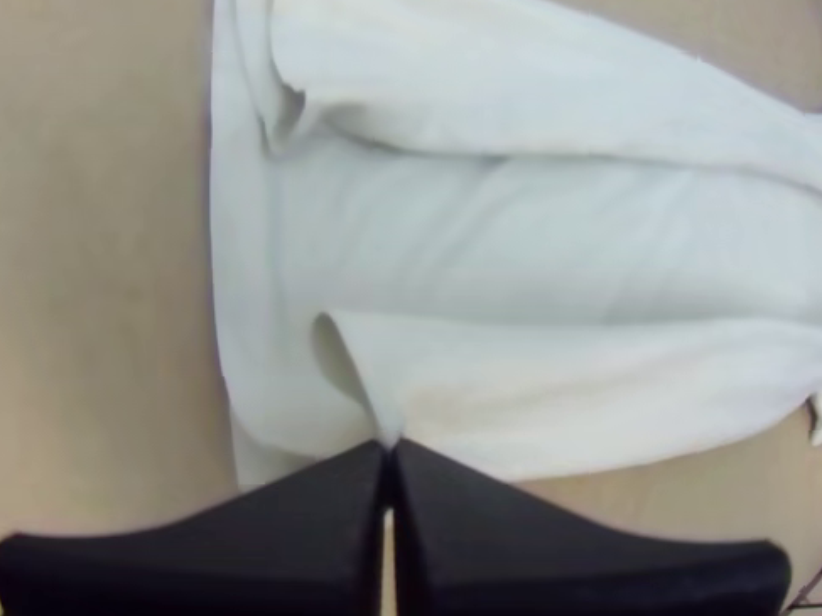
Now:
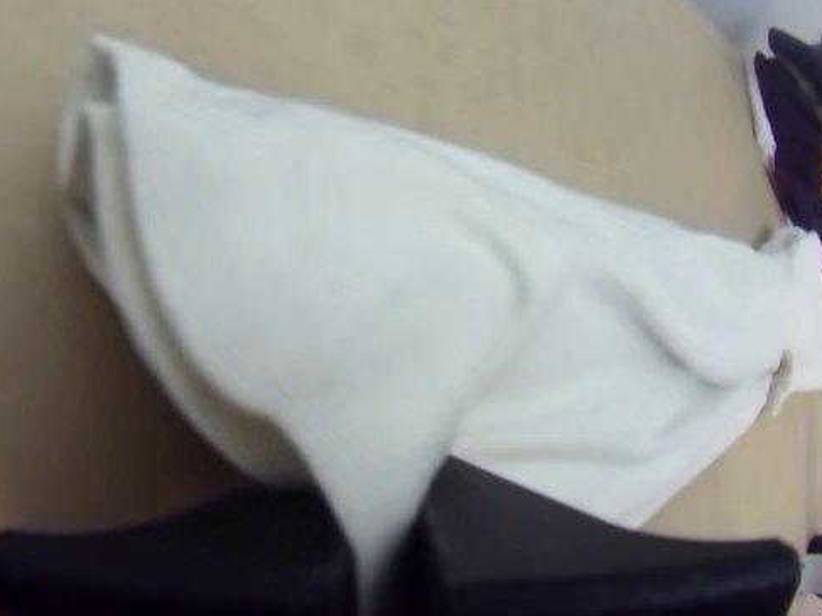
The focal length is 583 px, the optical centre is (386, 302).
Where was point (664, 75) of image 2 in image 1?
out of view
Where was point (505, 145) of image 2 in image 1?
out of view
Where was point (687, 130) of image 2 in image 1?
out of view
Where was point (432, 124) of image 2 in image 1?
out of view
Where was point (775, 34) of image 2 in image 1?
out of view
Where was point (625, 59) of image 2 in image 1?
out of view
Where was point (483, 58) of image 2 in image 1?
out of view
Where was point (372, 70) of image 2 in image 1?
out of view
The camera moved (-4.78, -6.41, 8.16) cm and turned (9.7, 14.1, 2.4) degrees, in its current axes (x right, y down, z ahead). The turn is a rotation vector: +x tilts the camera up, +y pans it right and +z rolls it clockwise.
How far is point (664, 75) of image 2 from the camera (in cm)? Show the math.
In image 1: out of view, so can't triangulate
Depth by eye ≈ 37.4 cm
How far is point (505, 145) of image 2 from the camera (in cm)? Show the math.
In image 1: out of view, so can't triangulate
Depth by eye ≈ 21.9 cm
